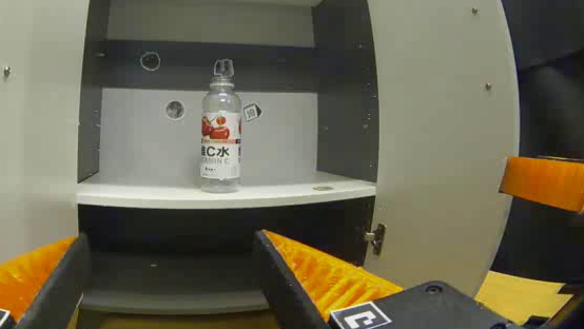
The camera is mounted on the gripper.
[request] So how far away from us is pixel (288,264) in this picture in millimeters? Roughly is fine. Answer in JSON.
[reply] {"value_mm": 140}
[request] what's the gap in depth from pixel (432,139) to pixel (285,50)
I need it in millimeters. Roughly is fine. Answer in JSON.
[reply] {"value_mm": 285}
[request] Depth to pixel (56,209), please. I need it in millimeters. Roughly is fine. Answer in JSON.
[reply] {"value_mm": 283}
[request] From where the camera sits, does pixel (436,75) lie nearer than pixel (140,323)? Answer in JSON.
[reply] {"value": true}
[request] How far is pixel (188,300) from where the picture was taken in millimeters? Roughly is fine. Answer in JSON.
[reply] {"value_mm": 483}
